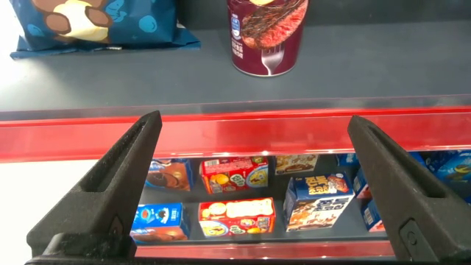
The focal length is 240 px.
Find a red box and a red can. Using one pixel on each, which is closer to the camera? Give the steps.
Red box: pixel (244, 216), depth ~ 44.9 cm
Red can: pixel (267, 20), depth ~ 18.5 cm
Comparison: 18.5 < 44.9
Closer: red can
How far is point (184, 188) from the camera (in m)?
0.555
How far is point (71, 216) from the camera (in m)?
0.069
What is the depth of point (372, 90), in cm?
20.6
